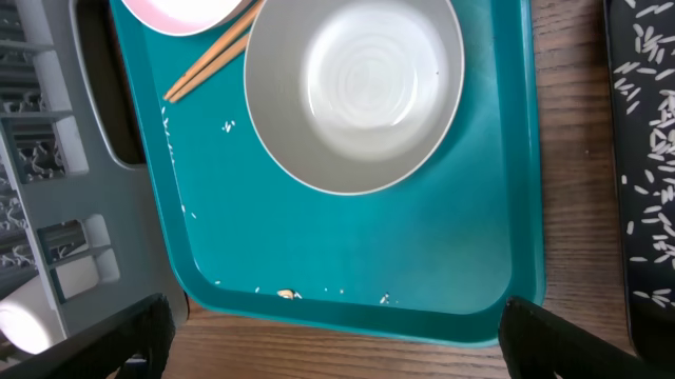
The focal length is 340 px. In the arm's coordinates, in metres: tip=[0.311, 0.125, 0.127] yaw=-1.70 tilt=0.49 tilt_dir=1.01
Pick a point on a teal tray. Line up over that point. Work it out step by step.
Teal tray: pixel (432, 241)
Going straight down, the gripper lands at: (428, 201)
Gap right in the picture ≈ 0.004 m
Gap up in the picture ≈ -0.026 m
Picture right, in the arm's axes = (cos(yaw), sin(yaw)) = (cos(-1.70), sin(-1.70)) = (-0.129, -0.992)
Picture up, in the arm's axes = (-sin(yaw), cos(yaw)) = (0.992, -0.129)
Move = gap right × picture right + gap up × picture up = 0.004 × (-0.129, -0.992) + (-0.026) × (0.992, -0.129) = (-0.026, -0.001) m
New position = tip + move = (0.311, 0.125) + (-0.026, -0.001) = (0.285, 0.124) m
Length of the move = √((-0.026)² + (-0.001)²) = 0.026 m
Lined up before moving (within 0.02 m)? 0.026 ≥ 0.02, so no
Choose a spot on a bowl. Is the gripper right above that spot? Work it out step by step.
Bowl: pixel (354, 63)
Going straight down, the gripper lands at: (428, 201)
Gap right in the picture ≈ -0.051 m
Gap up in the picture ≈ 0.082 m
Picture right, in the arm's axes = (cos(yaw), sin(yaw)) = (cos(-1.70), sin(-1.70)) = (-0.129, -0.992)
Picture up, in the arm's axes = (-sin(yaw), cos(yaw)) = (0.992, -0.129)
Move = gap right × picture right + gap up × picture up = -0.051 × (-0.129, -0.992) + 0.082 × (0.992, -0.129) = (0.088, 0.040) m
New position = tip + move = (0.311, 0.125) + (0.088, 0.040) = (0.399, 0.165) m
Length of the move = √(0.088² + 0.040²) = 0.097 m
Lined up (within 0.02 m)? 0.097 ≥ 0.02, so no
